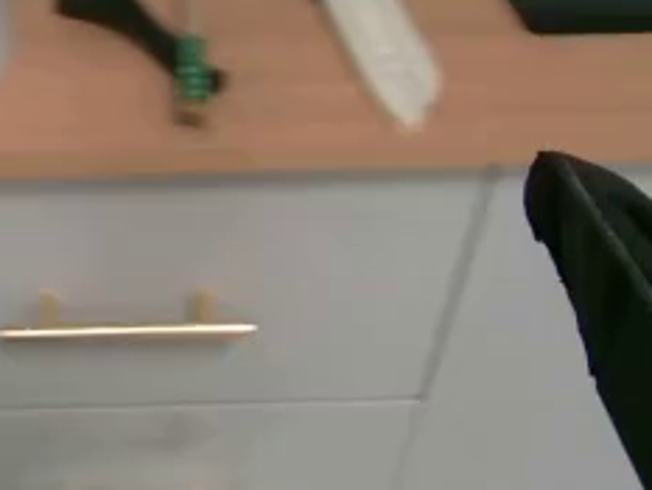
[request] Find the distance between point (9,273) and the camera.
[reply] 53 cm.
[request] Compute the depth of point (26,21) in camera coordinates.
[reply] 51 cm.
[request] i need the depth for point (152,26)
[reply] 48 cm.
[request] Tell me the distance between the camera and point (538,65).
[reply] 53 cm.
[request] Point (468,110) is how far from the camera?
[reply] 50 cm.
[request] depth of point (289,161)
[reply] 47 cm.
[request] how far apart point (9,273) and point (26,21)
[reply] 15 cm.
